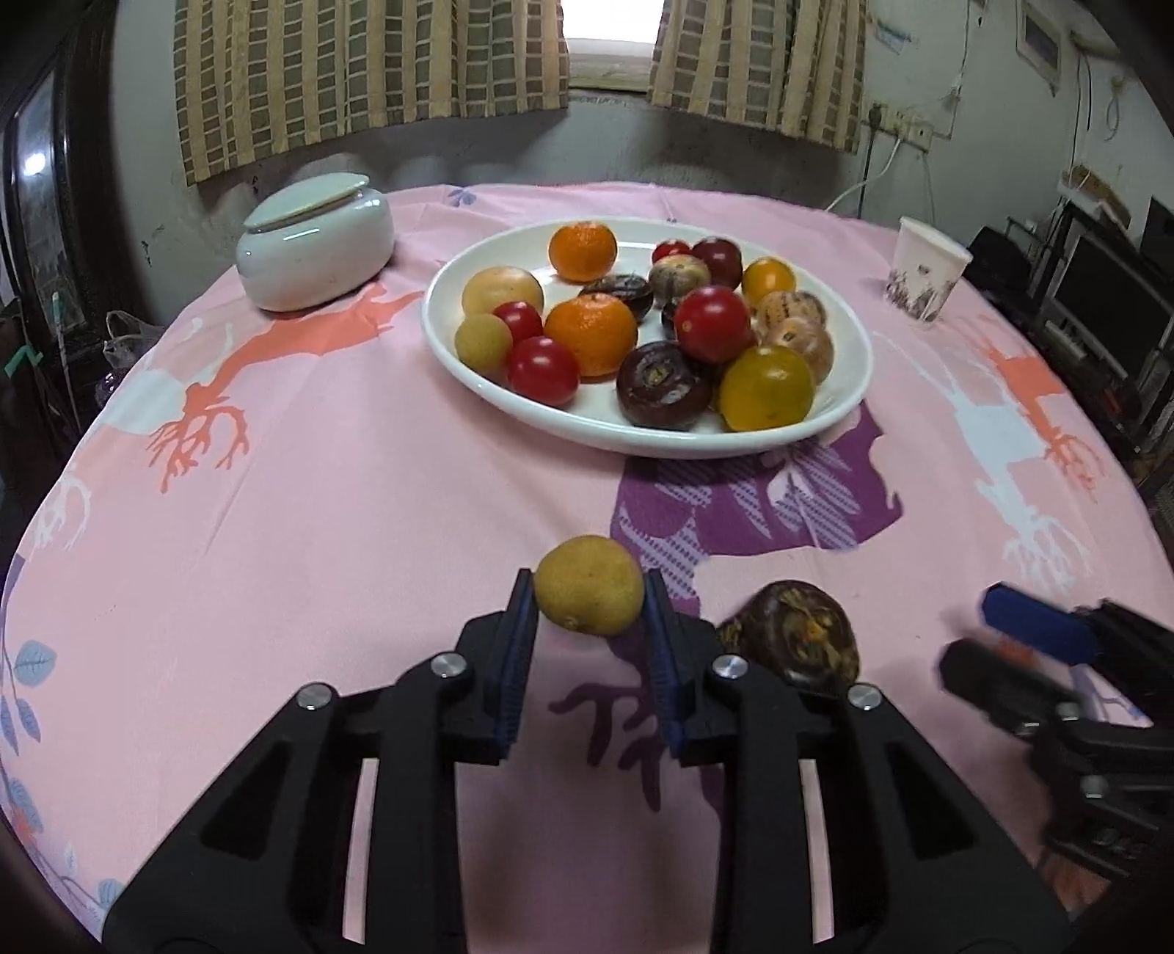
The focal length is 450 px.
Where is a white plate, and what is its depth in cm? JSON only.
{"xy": [569, 422], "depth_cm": 15.8}
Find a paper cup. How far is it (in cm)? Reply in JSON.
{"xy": [931, 263], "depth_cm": 25.5}
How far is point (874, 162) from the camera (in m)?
0.75
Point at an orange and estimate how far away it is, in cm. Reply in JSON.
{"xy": [585, 249], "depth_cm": 27.1}
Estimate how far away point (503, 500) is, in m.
0.17
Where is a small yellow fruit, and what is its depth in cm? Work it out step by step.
Location: (588, 584)
Edges: (535, 572), (642, 595)
Size in the image = √((642 - 535)² + (595 - 572)²) = 109 px
True size ≈ 2.7 cm
Distance from the camera = focal length × true size / size in the image = 450 × 2.7 / 109 = 11.1 cm
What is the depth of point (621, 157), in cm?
81.0
